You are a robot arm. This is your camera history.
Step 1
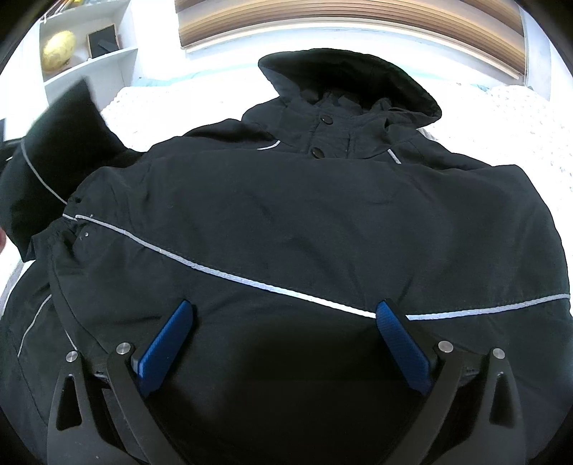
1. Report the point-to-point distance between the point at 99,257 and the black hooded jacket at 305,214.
From the point at 99,257 to the black hooded jacket at 305,214 it is 15.3 centimeters.
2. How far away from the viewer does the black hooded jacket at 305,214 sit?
From the lens, the black hooded jacket at 305,214 is about 12.8 centimeters away.
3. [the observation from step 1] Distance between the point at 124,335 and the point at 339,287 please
The point at 124,335 and the point at 339,287 sit about 12.6 centimeters from each other.
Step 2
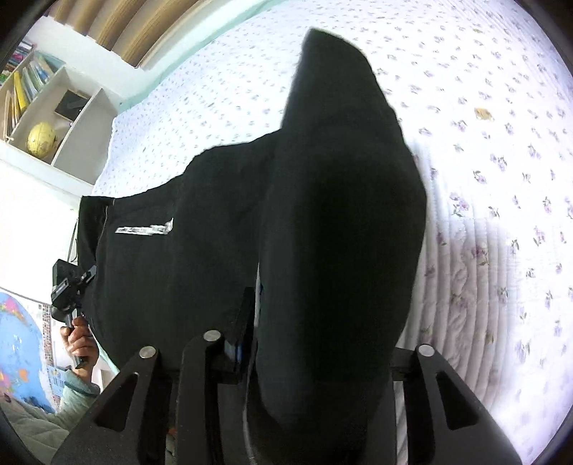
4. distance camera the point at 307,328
From the lens, the point at 307,328 is about 6.0 centimeters away.
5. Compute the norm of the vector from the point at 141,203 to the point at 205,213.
The actual distance between the point at 141,203 and the point at 205,213 is close to 12.9 centimeters.
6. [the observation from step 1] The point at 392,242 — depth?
Along the camera's viewing axis, the point at 392,242 is 11.6 centimeters out.
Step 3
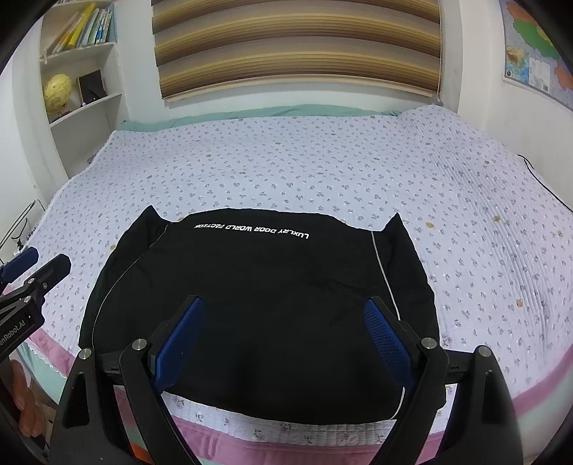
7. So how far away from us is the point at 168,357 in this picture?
The camera sees the point at 168,357 at a depth of 6.7 centimeters.
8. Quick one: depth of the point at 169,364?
In this image, the depth of the point at 169,364 is roughly 6.6 centimeters.
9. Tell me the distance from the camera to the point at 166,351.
The point at 166,351 appears at a camera distance of 6.6 centimeters.
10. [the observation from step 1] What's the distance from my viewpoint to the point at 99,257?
From the lens, the point at 99,257 is about 12.5 centimeters away.
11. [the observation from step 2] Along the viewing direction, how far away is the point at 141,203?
The point at 141,203 has a depth from the camera of 22.5 centimeters.
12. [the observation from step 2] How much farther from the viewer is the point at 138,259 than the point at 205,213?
Seen from the camera, the point at 138,259 lies further off than the point at 205,213 by about 3.2 centimeters.
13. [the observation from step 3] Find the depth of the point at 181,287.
From where the picture was taken, the point at 181,287 is about 25.1 centimeters away.
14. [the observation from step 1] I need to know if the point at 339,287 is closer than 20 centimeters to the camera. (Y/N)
Y
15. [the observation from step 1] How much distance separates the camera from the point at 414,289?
Measured from the camera, the point at 414,289 is 10.4 centimeters away.
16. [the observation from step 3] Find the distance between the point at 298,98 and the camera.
In camera coordinates, the point at 298,98 has a depth of 87.4 centimeters.
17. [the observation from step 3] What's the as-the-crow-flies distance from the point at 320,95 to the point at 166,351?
The vector from the point at 320,95 to the point at 166,351 has a length of 109.9 centimeters.
